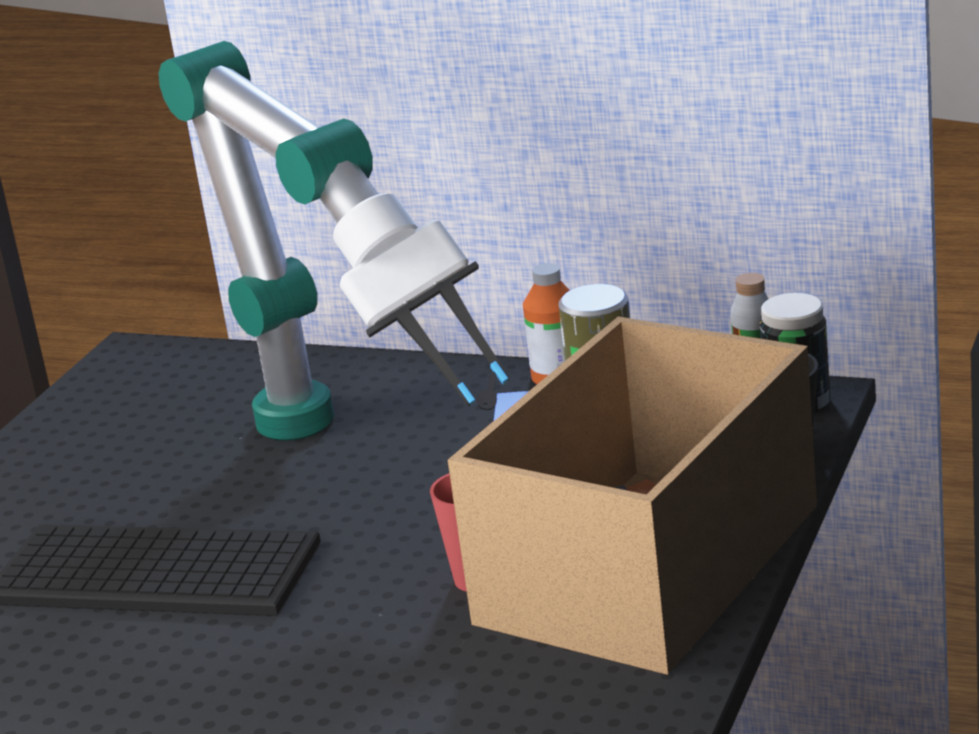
Give me the range from the camera to the bottle at x=544, y=320. A rough figure will do. Roughly 2.3 m from the viewpoint.
Estimate how far from the lens point x=253, y=176 is. A rough figure will do. 2.2 m.
For point x=765, y=382 and point x=394, y=329, which is farther from the camera? Point x=394, y=329.
Let me check the distance from the bottle at x=544, y=320 to point x=253, y=176. A rough figure will do. Around 0.3 m.
Hey, which is nearer the camera, point x=266, y=174 or point x=23, y=602? Point x=23, y=602, I think.
From the camera's point of view, which is nearer: point x=816, y=515 or point x=651, y=172? Looks like point x=816, y=515.
